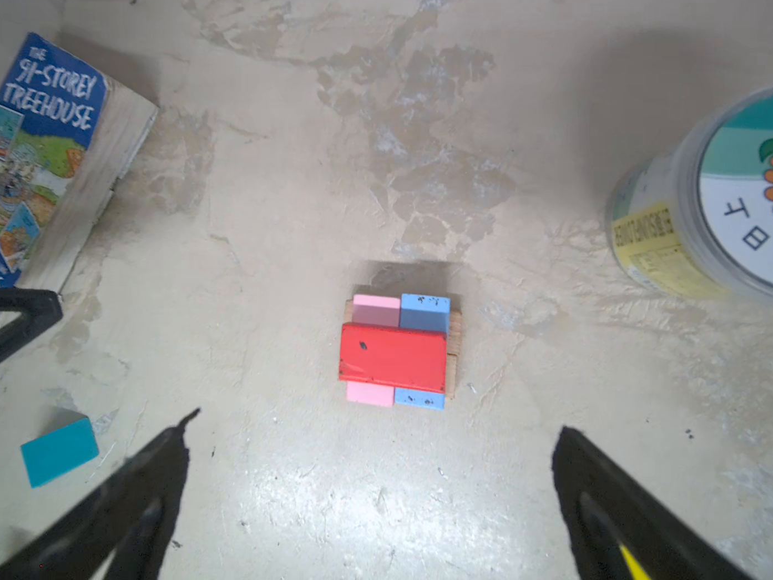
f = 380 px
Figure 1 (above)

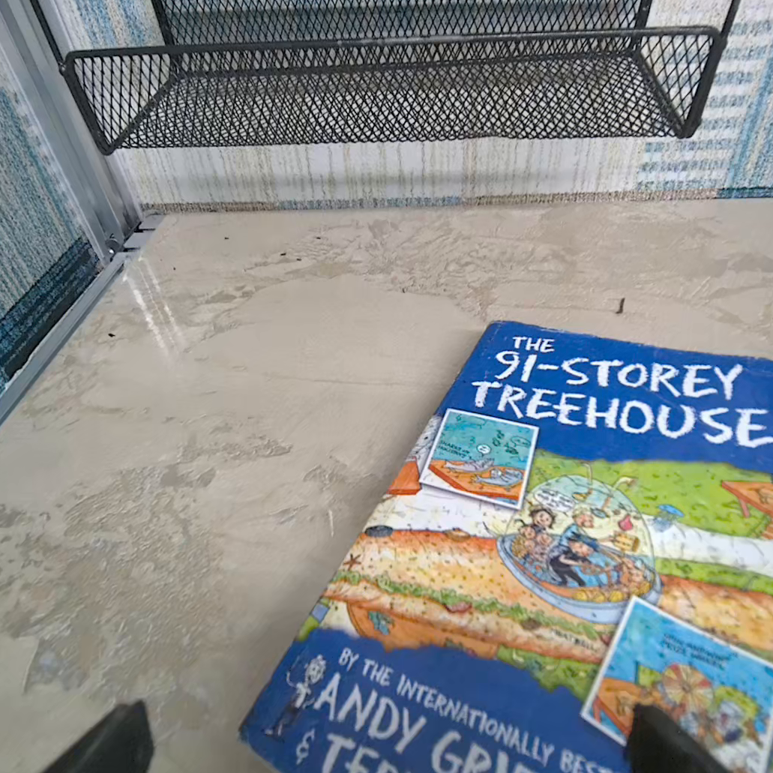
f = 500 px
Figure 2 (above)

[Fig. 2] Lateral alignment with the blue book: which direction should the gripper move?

right

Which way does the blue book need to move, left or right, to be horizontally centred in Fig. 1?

right

